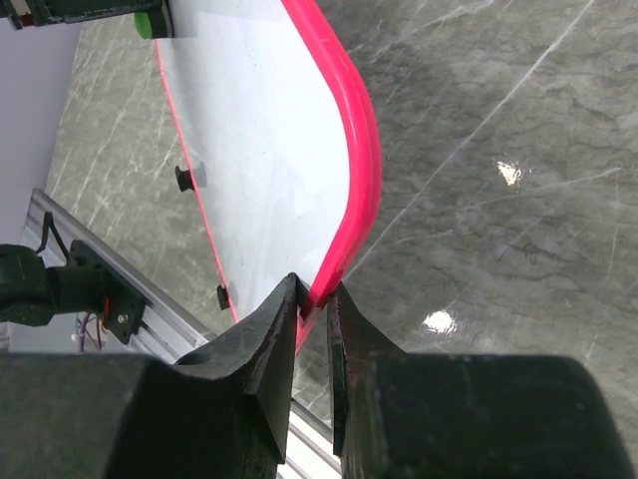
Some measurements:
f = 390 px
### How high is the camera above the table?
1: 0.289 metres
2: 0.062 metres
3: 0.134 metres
1: 0.289 metres

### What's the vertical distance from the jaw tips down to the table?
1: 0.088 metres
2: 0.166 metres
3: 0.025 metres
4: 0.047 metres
2: 0.166 metres

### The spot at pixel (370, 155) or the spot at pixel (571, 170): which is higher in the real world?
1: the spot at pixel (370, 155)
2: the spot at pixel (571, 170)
1: the spot at pixel (370, 155)

